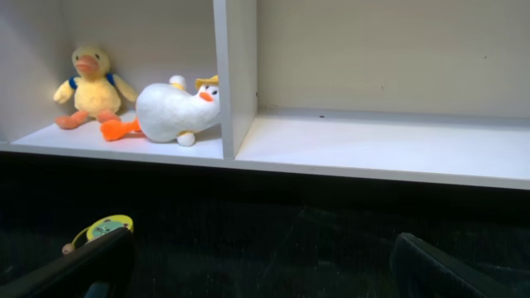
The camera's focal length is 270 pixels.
distance from fingertips to the white goose plush: 27.1 cm
the yellow plush duck at (x=94, y=86) from gripper fingertips: 43.1 cm
